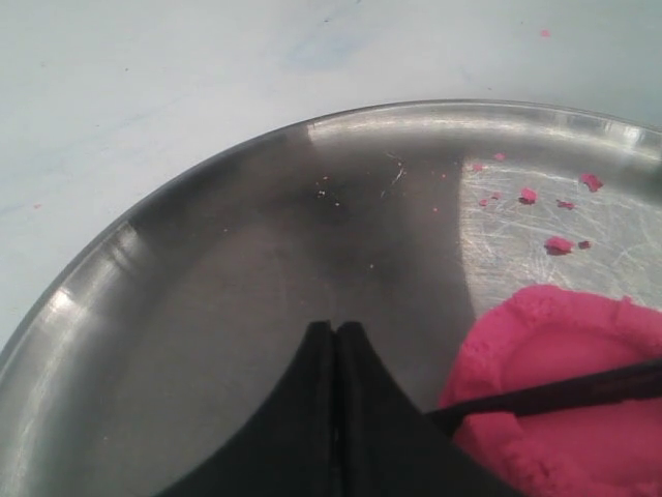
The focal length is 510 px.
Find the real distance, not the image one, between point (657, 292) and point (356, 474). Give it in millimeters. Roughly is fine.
Approx. 143 millimeters.
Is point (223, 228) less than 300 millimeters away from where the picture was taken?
Yes.
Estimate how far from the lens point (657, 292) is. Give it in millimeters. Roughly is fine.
Approx. 164 millimeters.
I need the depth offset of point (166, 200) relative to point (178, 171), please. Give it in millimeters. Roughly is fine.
Approx. -48 millimeters.
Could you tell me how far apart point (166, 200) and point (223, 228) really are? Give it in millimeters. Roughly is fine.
Approx. 23 millimeters.
